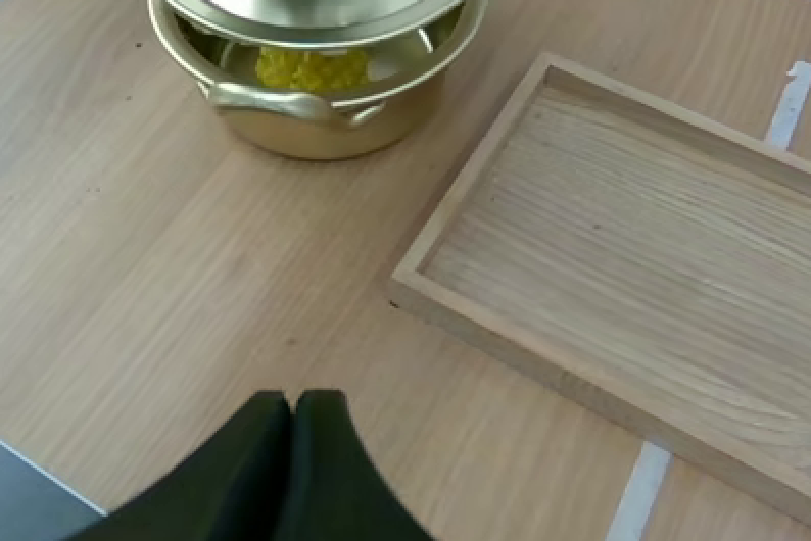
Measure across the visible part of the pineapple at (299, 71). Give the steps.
Real size: about 5.3 cm
Opposite edges: (256, 70), (368, 73)
Size in pixels = sqrt((368 - 256)^2 + (73 - 70)^2) = 112 px
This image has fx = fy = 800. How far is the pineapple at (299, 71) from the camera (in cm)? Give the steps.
Distance = focal length * real size / size in pixels = 800 * 5.3 / 112 = 37.9 cm
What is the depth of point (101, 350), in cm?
35.6
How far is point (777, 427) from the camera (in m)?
0.33
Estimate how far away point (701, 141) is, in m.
0.40
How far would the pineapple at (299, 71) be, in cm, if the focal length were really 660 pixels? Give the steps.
Distance = focal length * real size / size in pixels = 660 * 5.3 / 112 = 31.2 cm
